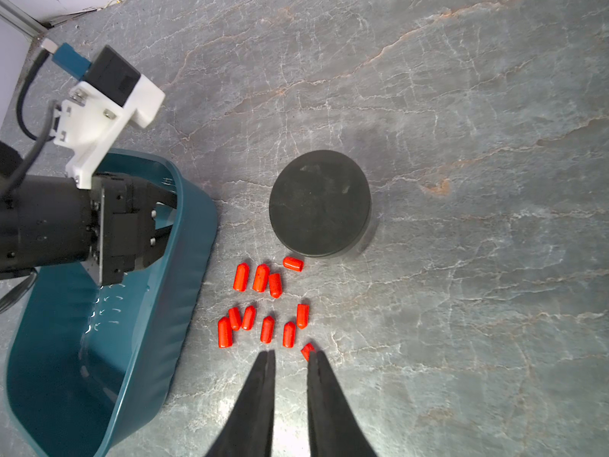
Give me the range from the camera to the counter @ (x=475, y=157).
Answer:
199 mm.
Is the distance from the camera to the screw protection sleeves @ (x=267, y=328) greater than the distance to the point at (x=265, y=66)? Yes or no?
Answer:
No.
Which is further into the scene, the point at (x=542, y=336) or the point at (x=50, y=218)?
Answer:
The point at (x=542, y=336).
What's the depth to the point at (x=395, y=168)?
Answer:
216 mm.
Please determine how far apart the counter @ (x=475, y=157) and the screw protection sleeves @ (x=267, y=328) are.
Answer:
205 mm.
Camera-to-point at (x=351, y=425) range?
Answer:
75 mm.
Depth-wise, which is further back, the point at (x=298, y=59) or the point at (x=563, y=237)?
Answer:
The point at (x=298, y=59).
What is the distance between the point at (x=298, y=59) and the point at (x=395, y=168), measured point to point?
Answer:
156 mm.
